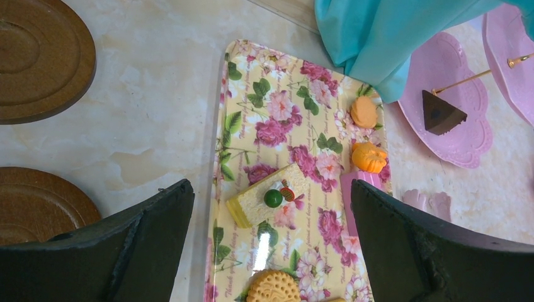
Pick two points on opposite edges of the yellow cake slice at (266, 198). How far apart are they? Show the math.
Actual size ≈ 6.9 cm
Opposite edges: (233, 218), (304, 176)
Apparent size = √((304 - 233)² + (218 - 176)²) = 82 px
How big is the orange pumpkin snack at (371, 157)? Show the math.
Actual size ≈ 3.9 cm
Opposite edges: (351, 156), (385, 158)
Apparent size = √((385 - 351)² + (158 - 156)²) = 34 px
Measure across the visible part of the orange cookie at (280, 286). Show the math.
Actual size ≈ 4.1 cm
Opposite edges: (250, 286), (297, 286)
Apparent size = 297 - 250 = 47 px
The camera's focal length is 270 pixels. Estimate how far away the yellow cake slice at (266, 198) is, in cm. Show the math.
Depth = focal length × actual size / apparent size = 270 × 6.9 / 82 = 22.7 cm
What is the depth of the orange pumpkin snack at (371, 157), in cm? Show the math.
Depth = focal length × actual size / apparent size = 270 × 3.9 / 34 = 31.0 cm
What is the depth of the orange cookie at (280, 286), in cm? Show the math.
Depth = focal length × actual size / apparent size = 270 × 4.1 / 47 = 23.6 cm
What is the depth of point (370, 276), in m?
0.119
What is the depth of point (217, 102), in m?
0.261
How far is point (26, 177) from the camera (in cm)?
17.3
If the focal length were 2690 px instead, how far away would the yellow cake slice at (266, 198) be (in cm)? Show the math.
Depth = focal length × actual size / apparent size = 2690 × 6.9 / 82 = 226.4 cm
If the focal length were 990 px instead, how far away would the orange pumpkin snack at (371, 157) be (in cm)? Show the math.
Depth = focal length × actual size / apparent size = 990 × 3.9 / 34 = 113.6 cm
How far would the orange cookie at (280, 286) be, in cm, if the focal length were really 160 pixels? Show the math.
Depth = focal length × actual size / apparent size = 160 × 4.1 / 47 = 14.0 cm
